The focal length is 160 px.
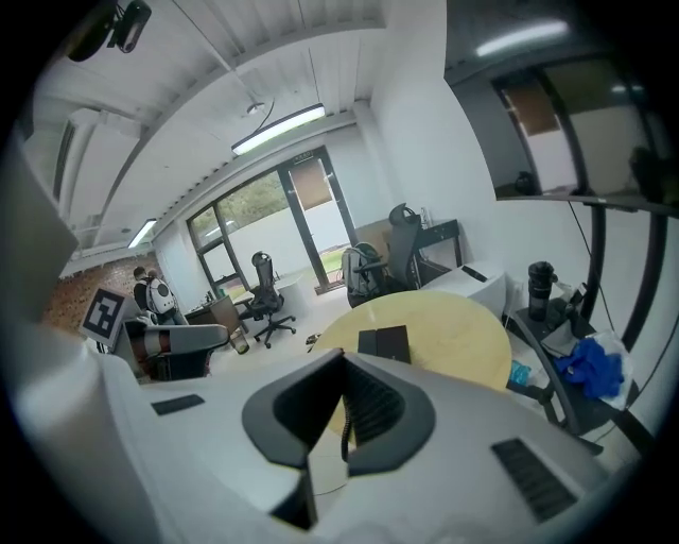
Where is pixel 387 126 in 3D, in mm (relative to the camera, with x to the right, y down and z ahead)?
(539, -1681, 1495)

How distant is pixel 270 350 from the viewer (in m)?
1.636

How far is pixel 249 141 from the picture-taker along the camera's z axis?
1298 mm

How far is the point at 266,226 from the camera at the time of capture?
101.76 inches

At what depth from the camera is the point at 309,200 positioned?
8.184ft

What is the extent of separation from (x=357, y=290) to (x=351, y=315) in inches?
21.45

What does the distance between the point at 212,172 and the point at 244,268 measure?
5.894ft

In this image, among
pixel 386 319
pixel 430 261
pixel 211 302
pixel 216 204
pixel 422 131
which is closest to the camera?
pixel 386 319

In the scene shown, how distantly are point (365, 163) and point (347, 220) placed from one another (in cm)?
93.6

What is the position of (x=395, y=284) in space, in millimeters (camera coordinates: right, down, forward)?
(409, 124, 1198)

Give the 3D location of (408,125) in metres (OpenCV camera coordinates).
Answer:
(0.623, -1.333, 1.135)

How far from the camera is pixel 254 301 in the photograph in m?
1.788

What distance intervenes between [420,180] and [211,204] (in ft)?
11.426

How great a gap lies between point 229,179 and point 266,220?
955 millimetres

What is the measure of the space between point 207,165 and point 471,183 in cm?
322.7

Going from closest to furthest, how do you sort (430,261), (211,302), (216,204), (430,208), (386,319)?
(386,319)
(430,208)
(430,261)
(211,302)
(216,204)

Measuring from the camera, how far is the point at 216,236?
2620mm

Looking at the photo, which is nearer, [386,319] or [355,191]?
[386,319]

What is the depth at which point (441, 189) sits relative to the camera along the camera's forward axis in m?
1.156

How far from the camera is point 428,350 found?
339 mm

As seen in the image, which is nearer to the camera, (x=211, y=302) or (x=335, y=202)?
(x=211, y=302)

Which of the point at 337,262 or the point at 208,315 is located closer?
the point at 208,315

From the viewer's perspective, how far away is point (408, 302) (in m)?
0.570
